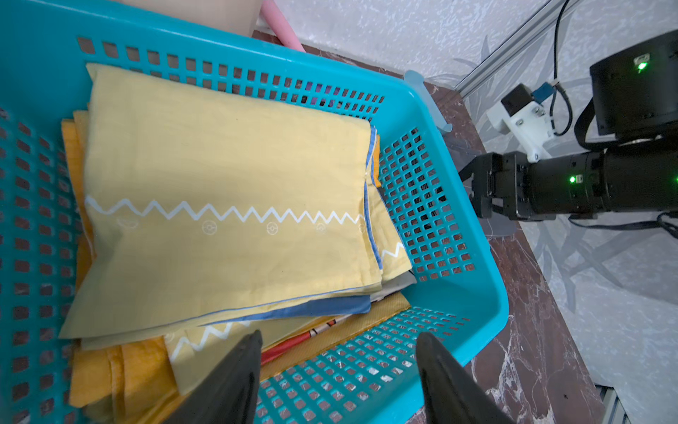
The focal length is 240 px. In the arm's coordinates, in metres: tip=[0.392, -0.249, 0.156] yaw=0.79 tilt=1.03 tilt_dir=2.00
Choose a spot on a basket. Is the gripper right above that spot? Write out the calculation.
Basket: pixel (421, 227)
Spot straight below the gripper: (265, 340)
Gap right in the image ≈ 0.169 m
Gap up in the image ≈ 0.114 m
Image right, in the arm's axes = (cos(yaw), sin(yaw)) = (cos(0.79), sin(0.79)) = (0.704, 0.710)
Image up, in the arm's axes = (-sin(yaw), cos(yaw)) = (-0.710, 0.704)
Move = gap right × image right + gap up × image up = 0.169 × (0.704, 0.710) + 0.114 × (-0.710, 0.704) = (0.038, 0.200) m
New position = tip + move = (0.392, -0.249) + (0.038, 0.200) = (0.430, -0.049) m
Length of the move = √(0.038² + 0.200²) = 0.204 m
Lined up (within 0.02 m)? 0.204 ≥ 0.02, so no
